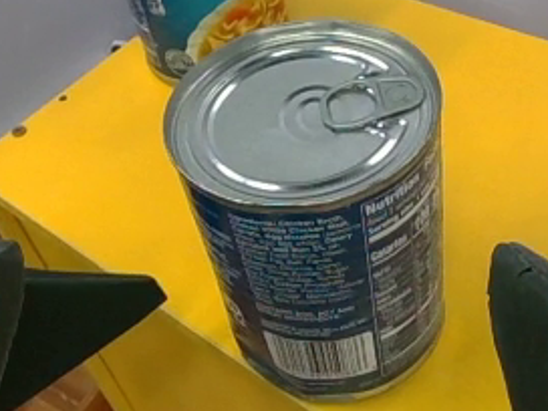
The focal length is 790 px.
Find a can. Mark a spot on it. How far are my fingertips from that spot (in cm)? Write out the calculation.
Where the fingertips would meet: pixel (252, 263), depth ≈ 14.9 cm
Can: pixel (303, 133), depth ≈ 23.9 cm
Forward = object depth − fingertip depth = 23.9 − 14.9 = 9.0 cm
Right of the fingertips ≈ 1.2 cm
Down from the fingertips ≈ -2.7 cm
Total distance = √(forward² + right² + down²) = √(9.0² + 1.2² + (-2.7)²) = 9.5 cm
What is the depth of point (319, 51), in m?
0.262
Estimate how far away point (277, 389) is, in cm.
29.8
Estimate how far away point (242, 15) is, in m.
0.401
